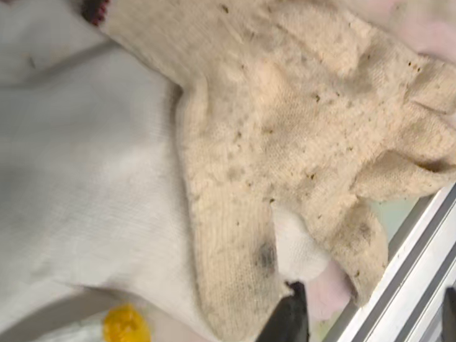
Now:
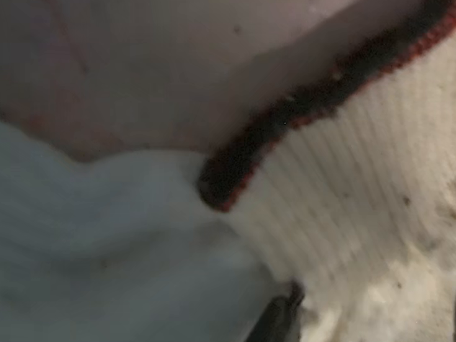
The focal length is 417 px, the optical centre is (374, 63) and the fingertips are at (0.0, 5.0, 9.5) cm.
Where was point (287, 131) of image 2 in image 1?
out of view
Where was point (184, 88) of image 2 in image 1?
out of view
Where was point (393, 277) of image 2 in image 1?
[237, 60]
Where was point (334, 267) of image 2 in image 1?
[188, 47]
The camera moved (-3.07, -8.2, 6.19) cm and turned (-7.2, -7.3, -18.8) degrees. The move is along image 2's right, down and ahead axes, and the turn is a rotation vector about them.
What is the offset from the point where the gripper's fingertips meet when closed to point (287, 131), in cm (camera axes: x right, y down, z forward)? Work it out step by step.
Match in image 1: out of view, so can't triangulate
Depth ≈ 8.6 cm
Right of the camera = (x − centre x) × depth / focal length = (287 − 374) × 8.6 / 417 = -1.8 cm
Down from the camera = (y − centre y) × depth / focal length = (131 − 63) × 8.6 / 417 = 1.4 cm
Offset = (right, down, depth) − fingertips = (-1.8, 1.4, 8.6) − (0.0, 5.0, 9.5) = (-1.8, -3.6, -0.9) cm
Would the fingertips close on that exact spot? no
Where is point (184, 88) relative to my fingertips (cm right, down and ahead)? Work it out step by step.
Match in image 1: out of view, so can't triangulate
Depth ≈ 7.8 cm
Right of the camera = (x − centre x) × depth / focal length = (184 − 374) × 7.8 / 417 = -3.6 cm
Down from the camera = (y − centre y) × depth / focal length = (88 − 63) × 7.8 / 417 = 0.5 cm
Offset = (right, down, depth) − fingertips = (-3.6, 0.5, 7.8) − (0.0, 5.0, 9.5) = (-3.6, -4.5, -1.7) cm
Would the fingertips close on that exact spot? no
